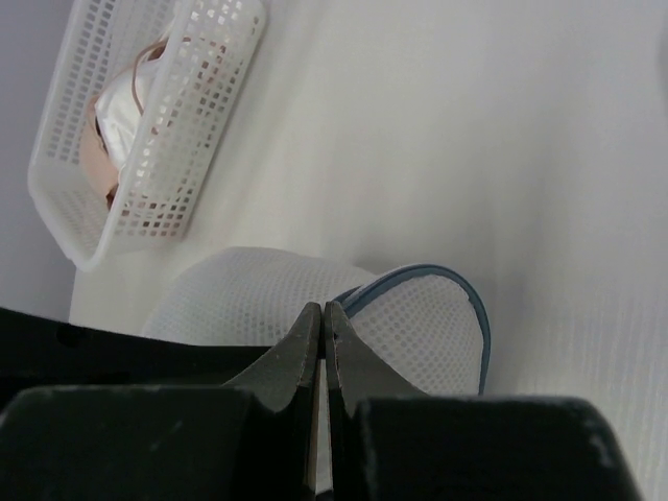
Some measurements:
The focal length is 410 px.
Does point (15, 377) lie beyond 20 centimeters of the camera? no
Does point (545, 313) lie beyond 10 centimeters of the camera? yes
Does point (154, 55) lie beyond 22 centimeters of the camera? yes
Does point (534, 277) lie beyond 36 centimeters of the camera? no
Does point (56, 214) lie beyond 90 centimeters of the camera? no
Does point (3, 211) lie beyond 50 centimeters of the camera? yes
